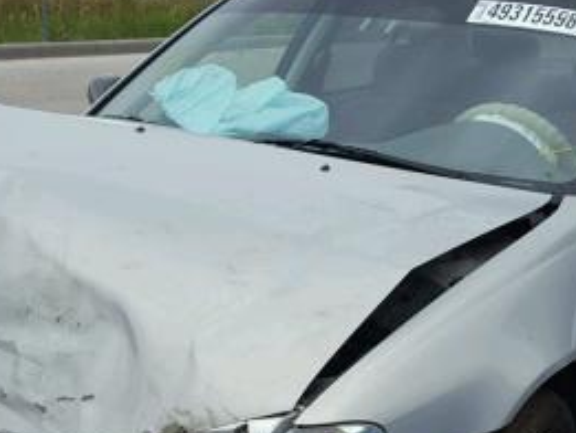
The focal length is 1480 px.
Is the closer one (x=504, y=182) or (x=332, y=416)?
(x=332, y=416)

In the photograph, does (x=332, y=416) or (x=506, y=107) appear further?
(x=506, y=107)

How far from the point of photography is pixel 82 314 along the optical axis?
3.22 m

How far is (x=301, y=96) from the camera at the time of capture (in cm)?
446

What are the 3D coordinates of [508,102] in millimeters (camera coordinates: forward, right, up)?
(4241, 629, 323)

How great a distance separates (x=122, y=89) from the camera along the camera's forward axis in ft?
16.0

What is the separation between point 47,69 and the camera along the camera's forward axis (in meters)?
17.2

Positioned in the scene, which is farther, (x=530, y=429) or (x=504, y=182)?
(x=504, y=182)

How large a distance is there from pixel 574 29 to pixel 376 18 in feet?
2.05

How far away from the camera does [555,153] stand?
410cm

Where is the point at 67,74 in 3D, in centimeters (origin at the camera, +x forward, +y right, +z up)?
(1672, -248, 159)

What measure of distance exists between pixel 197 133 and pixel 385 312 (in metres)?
1.27

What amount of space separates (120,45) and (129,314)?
1762 cm

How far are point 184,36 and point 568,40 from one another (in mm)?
1327

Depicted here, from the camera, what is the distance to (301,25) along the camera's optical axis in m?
4.82

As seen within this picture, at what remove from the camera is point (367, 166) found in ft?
13.1

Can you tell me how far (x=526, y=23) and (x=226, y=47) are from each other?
3.24 feet

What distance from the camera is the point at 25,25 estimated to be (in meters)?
20.3

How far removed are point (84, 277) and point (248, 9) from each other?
1936 millimetres

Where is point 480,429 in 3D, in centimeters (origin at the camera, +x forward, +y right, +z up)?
(316, 41, -46)

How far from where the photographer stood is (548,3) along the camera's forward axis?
14.8ft
